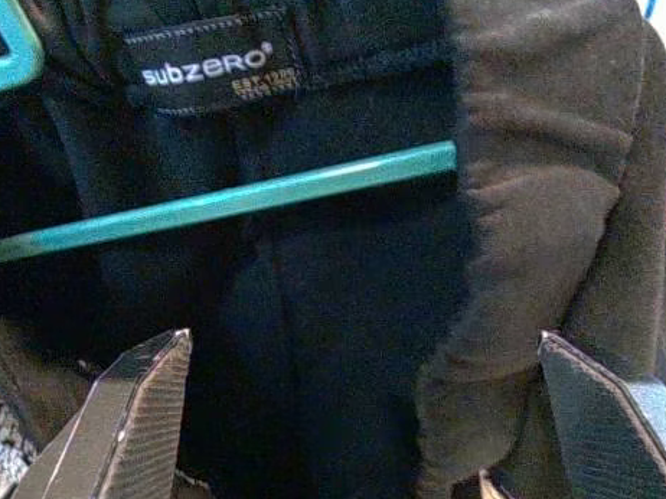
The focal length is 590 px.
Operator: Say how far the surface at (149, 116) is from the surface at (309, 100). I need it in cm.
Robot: 5.6
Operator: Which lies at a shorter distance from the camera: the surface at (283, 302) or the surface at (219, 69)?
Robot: surface at (219, 69)
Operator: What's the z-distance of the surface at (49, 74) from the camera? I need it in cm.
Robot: 18.0
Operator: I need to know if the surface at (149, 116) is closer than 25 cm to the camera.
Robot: yes
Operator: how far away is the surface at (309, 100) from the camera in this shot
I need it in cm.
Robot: 18.5
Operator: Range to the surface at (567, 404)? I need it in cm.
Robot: 10.2
